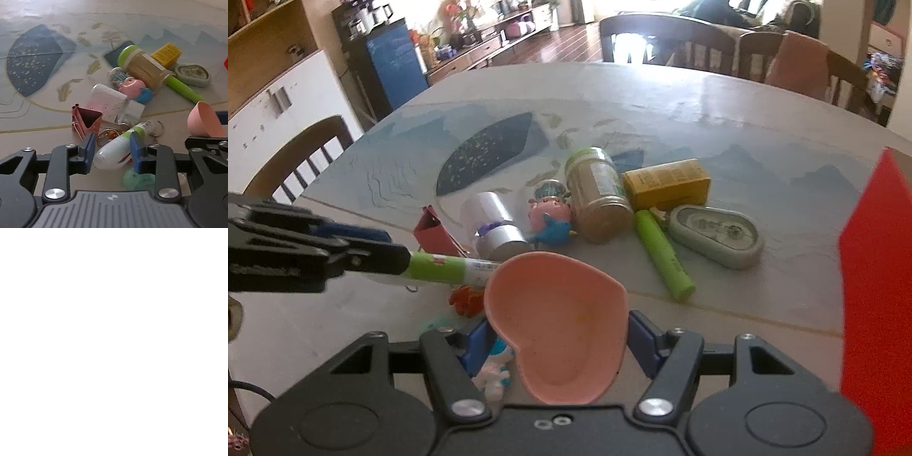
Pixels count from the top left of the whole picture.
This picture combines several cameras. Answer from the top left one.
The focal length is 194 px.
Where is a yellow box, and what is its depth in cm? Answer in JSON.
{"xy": [166, 54], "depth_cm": 32.3}
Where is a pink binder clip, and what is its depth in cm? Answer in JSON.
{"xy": [87, 122], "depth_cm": 20.2}
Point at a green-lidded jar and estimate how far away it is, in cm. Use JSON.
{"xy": [145, 67], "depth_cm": 27.8}
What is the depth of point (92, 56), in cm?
33.0
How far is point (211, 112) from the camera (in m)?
0.20
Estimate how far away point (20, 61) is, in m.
0.30
